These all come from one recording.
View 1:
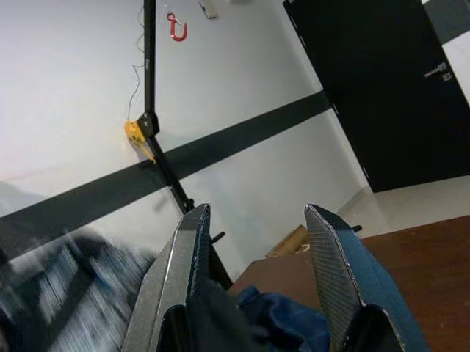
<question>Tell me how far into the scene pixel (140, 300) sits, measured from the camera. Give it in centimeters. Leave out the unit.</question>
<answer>7.4</answer>
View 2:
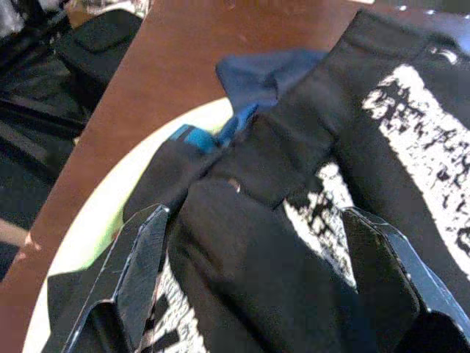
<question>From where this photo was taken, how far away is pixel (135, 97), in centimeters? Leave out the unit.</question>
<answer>28.9</answer>
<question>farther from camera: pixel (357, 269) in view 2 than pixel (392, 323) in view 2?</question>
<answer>Yes</answer>
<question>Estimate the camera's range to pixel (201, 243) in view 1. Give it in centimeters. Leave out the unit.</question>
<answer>9.0</answer>
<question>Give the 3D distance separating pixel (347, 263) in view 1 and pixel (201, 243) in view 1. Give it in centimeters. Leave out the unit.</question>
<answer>4.1</answer>
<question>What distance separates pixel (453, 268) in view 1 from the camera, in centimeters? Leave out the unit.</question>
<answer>36.5</answer>
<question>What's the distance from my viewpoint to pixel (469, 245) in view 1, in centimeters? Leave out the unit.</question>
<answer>39.3</answer>
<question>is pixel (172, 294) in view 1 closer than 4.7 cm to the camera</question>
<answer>No</answer>
